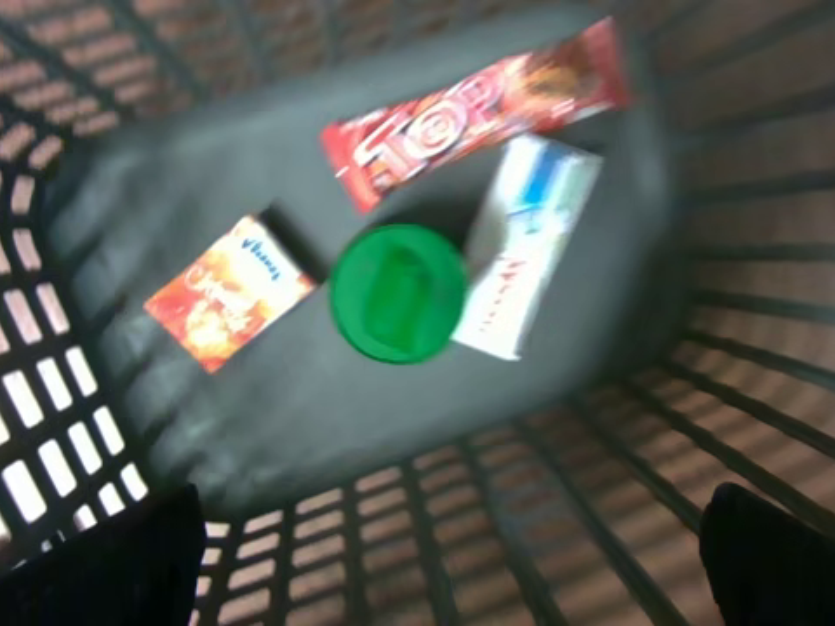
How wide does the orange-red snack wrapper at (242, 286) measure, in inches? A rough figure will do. about 2 in
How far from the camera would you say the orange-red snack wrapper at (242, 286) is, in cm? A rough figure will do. about 30 cm
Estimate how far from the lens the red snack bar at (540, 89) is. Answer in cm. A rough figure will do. about 32 cm
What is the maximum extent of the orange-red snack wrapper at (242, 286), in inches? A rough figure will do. about 3 in
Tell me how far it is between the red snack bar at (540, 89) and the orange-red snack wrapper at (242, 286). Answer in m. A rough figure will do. about 0.20 m
